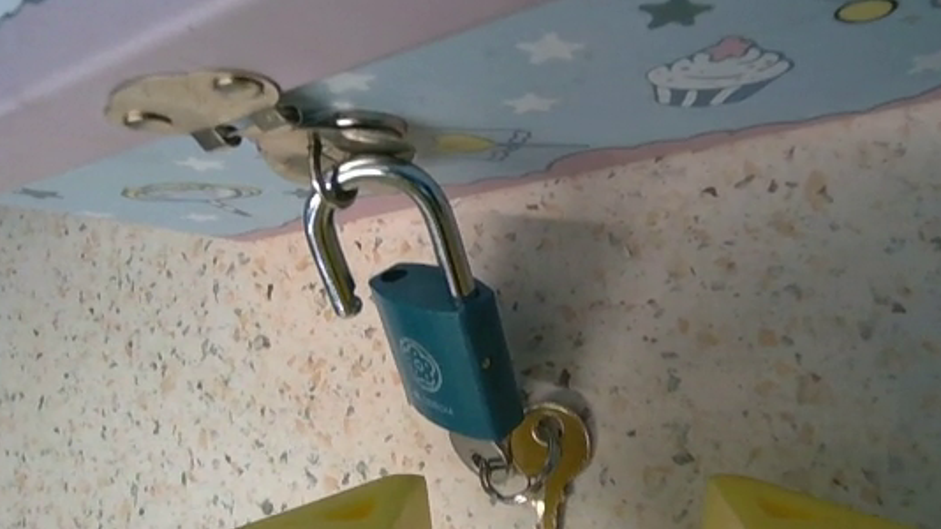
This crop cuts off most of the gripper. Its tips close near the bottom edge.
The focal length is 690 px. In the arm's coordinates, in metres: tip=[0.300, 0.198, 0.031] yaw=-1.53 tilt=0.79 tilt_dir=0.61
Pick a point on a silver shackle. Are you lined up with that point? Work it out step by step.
Silver shackle: at (388, 171)
Going straight down, the gripper lands at: (630, 487)
Offset right in the image ≈ -0.015 m
Offset up in the image ≈ 0.045 m
Image right, in the arm's axes = (cos(yaw), sin(yaw)) = (cos(-1.53), sin(-1.53)) = (0.041, -0.999)
Image up, in the arm's axes = (-sin(yaw), cos(yaw)) = (0.999, 0.041)
Move = offset right × image right + offset up × image up = -0.015 × (0.041, -0.999) + 0.045 × (0.999, 0.041) = (0.044, 0.017) m
Target = tip + move = (0.300, 0.198) + (0.044, 0.017) = (0.344, 0.215) m
Length of the move = √(0.044² + 0.017²) = 0.047 m
Lined up (within 0.02 m)? 0.047 ≥ 0.02, so no
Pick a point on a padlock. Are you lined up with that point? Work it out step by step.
Padlock: at (439, 316)
Going straight down, the gripper lands at: (630, 487)
Offset right in the image ≈ -0.017 m
Offset up in the image ≈ 0.027 m
Image right, in the arm's axes = (cos(yaw), sin(yaw)) = (cos(-1.53), sin(-1.53)) = (0.041, -0.999)
Image up, in the arm's axes = (-sin(yaw), cos(yaw)) = (0.999, 0.041)
Move = offset right × image right + offset up × image up = -0.017 × (0.041, -0.999) + 0.027 × (0.999, 0.041) = (0.026, 0.018) m
Target = tip + move = (0.300, 0.198) + (0.026, 0.018) = (0.326, 0.216) m
Length of the move = √(0.026² + 0.018²) = 0.032 m
Lined up (within 0.02 m)? 0.032 ≥ 0.02, so no
